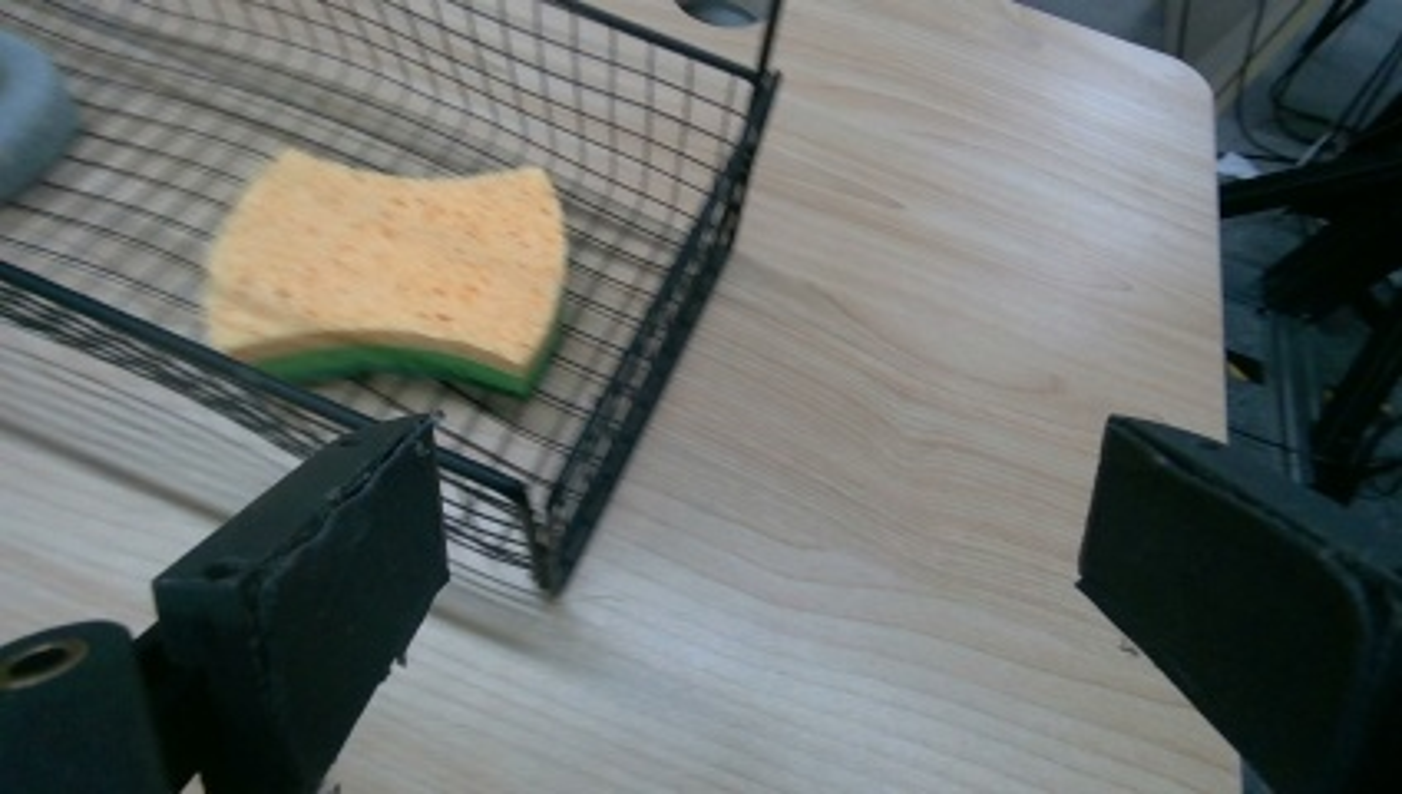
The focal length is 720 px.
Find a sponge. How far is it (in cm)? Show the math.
Pixel: (388, 272)
Edge pixels: (209, 258), (565, 286)
Size in pixels = sqrt((565 - 209)^2 + (286 - 258)^2) = 357 px
True size: about 10.1 cm
Depth = focal length * true size / size in pixels = 720 * 10.1 / 357 = 20.4 cm
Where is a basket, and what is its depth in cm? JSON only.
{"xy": [411, 87], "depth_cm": 28.7}
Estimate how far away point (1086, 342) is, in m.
0.270
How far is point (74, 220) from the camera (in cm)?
23.6
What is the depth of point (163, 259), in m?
0.235
